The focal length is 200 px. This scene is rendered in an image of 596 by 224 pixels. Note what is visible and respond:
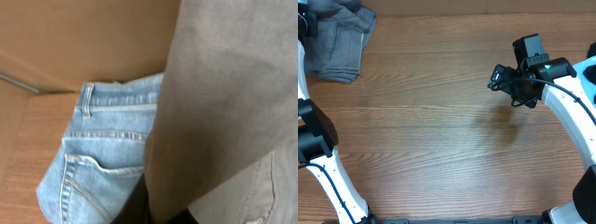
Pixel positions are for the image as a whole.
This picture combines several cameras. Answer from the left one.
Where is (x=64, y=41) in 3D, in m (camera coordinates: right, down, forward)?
(-0.097, -0.081, 0.235)

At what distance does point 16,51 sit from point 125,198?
9.21 inches

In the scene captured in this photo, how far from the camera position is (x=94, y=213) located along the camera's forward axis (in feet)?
0.823

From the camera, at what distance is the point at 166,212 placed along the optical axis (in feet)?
0.197

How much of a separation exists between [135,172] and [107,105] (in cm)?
10.1

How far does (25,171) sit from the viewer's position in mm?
354

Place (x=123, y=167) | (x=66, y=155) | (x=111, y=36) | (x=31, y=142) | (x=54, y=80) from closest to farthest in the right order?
(x=111, y=36)
(x=123, y=167)
(x=66, y=155)
(x=54, y=80)
(x=31, y=142)

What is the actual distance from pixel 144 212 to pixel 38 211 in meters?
0.338

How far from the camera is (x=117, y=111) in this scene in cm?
27.4

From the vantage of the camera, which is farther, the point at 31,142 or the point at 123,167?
the point at 31,142

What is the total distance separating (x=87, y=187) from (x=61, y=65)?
0.172 meters

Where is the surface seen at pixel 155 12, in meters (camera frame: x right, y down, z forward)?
(0.007, -0.090, 0.182)

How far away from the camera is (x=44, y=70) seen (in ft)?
1.027

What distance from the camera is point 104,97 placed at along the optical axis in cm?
29.3

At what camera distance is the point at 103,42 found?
232 mm

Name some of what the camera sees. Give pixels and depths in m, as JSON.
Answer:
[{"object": "blue denim shorts", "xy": [106, 168], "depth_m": 0.261}]

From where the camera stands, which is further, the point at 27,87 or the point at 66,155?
the point at 27,87

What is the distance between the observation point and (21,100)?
0.405 meters
